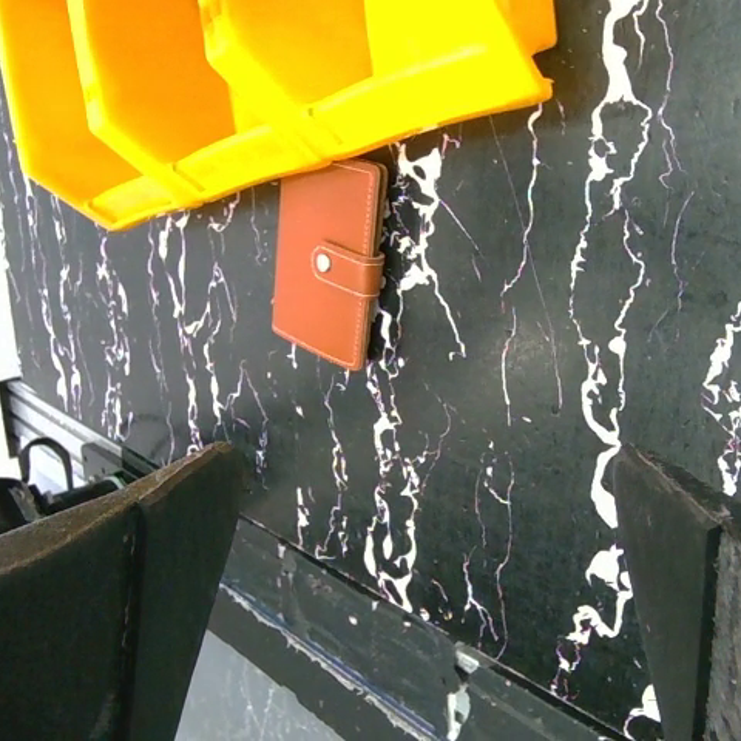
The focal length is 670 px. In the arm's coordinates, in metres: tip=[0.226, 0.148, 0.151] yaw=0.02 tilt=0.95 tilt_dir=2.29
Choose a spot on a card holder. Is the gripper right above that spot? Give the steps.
Card holder: pixel (332, 199)
Where the gripper would land: (678, 367)
Offset right in the image ≈ -0.173 m
Offset up in the image ≈ 0.066 m
Image right, in the arm's axes = (cos(yaw), sin(yaw)) = (cos(0.02), sin(0.02)) = (1.000, 0.020)
Image up, in the arm's axes = (-sin(yaw), cos(yaw)) = (-0.020, 1.000)
Move = offset right · image right + offset up · image up = -0.173 · (1.000, 0.020) + 0.066 · (-0.020, 1.000) = (-0.174, 0.063) m
New position = tip + move = (0.226, 0.148) + (-0.174, 0.063) = (0.052, 0.211) m
Length of the move = √((-0.174)² + 0.063²) = 0.185 m
Lined up (within 0.02 m)? 0.185 ≥ 0.02, so no
